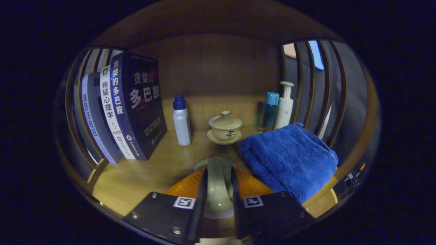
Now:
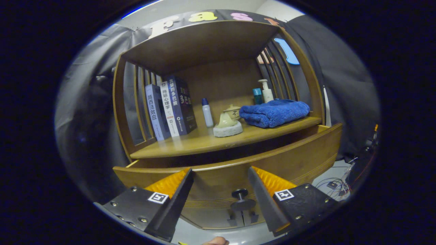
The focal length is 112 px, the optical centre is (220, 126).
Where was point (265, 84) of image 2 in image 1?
[288, 90]
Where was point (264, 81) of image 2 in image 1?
[289, 85]
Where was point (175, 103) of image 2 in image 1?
[119, 110]
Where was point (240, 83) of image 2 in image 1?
[247, 74]
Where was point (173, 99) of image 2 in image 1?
[116, 103]
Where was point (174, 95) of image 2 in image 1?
[117, 94]
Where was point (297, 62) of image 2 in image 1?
[321, 67]
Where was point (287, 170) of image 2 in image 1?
out of view
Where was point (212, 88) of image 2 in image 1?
[198, 73]
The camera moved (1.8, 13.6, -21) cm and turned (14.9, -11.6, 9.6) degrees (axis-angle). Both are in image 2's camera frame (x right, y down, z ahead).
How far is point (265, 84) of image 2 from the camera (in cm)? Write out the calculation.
Match in image 1: (288, 90)
Lens distortion: too large to triangulate
Depth by eye ~ 43.9 cm
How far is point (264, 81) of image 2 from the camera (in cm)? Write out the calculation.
Match in image 1: (289, 85)
Lens distortion: too large to triangulate
Depth by eye ~ 43.2 cm
